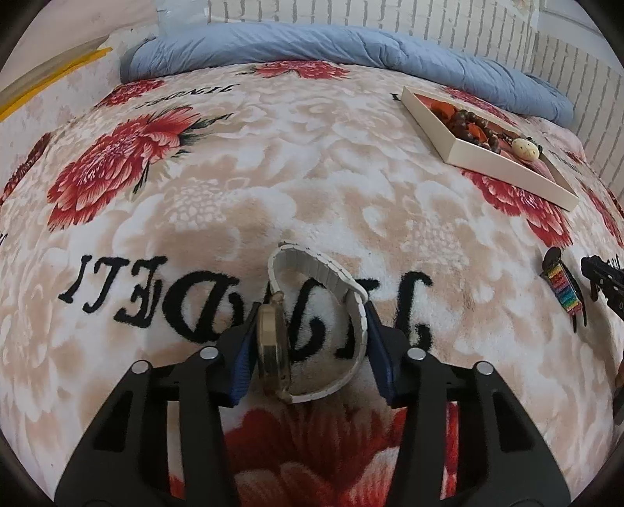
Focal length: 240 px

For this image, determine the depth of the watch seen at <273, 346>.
~9 cm.
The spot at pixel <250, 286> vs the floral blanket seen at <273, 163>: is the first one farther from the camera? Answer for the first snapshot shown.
No.
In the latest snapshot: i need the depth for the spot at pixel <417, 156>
~24 cm.
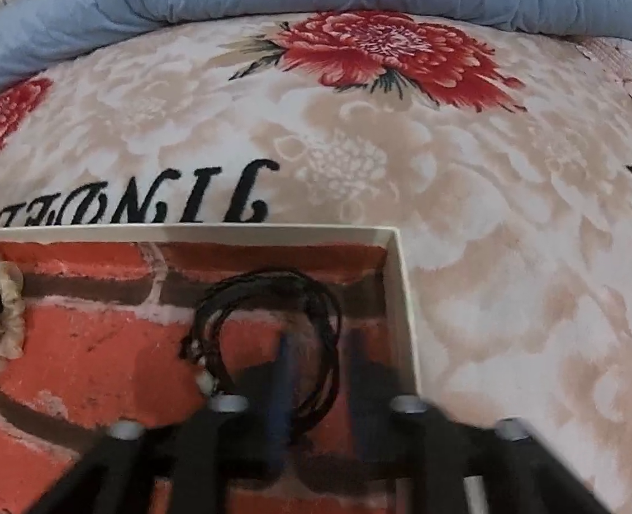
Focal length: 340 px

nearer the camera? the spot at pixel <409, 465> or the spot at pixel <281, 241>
The spot at pixel <409, 465>.
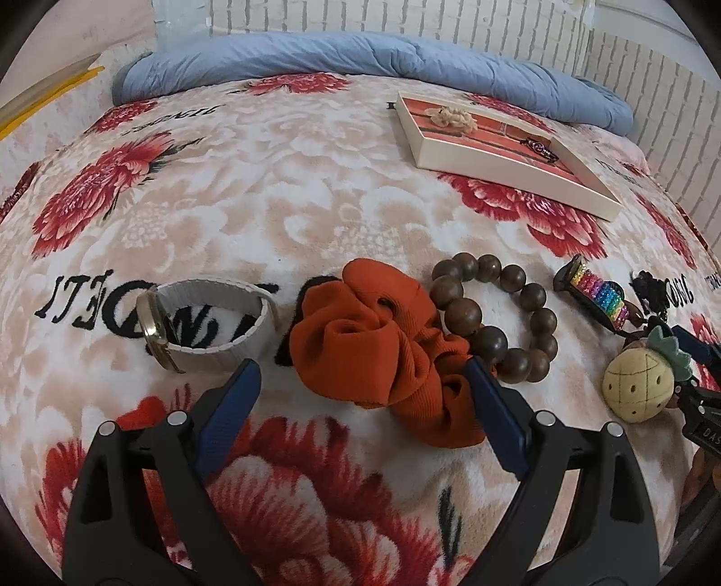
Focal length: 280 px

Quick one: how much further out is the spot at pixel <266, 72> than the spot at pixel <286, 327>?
~43 cm.
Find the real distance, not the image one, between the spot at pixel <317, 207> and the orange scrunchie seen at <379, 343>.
~14 cm.
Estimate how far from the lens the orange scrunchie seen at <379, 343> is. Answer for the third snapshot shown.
~9 cm.
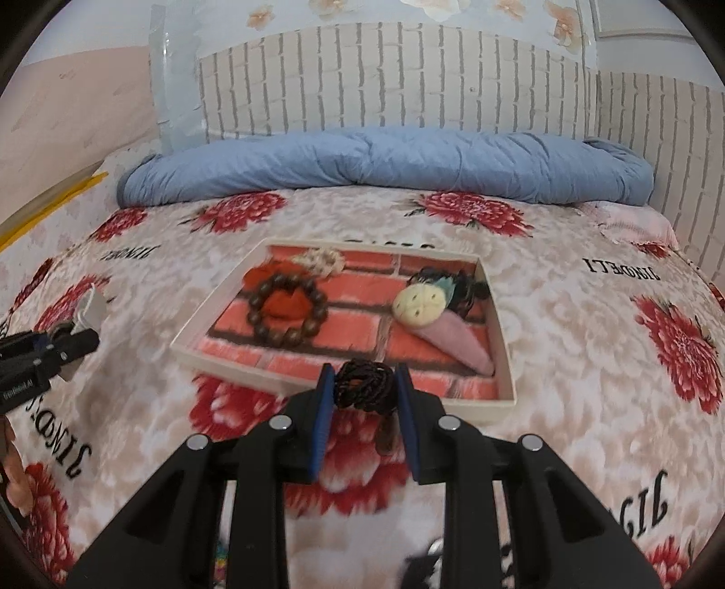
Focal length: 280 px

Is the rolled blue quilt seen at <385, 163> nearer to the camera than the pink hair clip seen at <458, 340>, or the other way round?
The pink hair clip.
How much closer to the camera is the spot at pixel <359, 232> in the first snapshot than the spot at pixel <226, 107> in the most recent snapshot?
76 cm.
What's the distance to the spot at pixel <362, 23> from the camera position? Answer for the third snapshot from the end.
~35 cm.
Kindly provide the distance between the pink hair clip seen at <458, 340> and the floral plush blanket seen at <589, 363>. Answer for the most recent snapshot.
~17 cm.
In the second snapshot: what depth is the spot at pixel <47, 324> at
~15 cm.
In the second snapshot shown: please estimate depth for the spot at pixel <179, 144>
~22 cm.
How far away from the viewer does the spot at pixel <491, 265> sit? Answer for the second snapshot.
~16 cm.
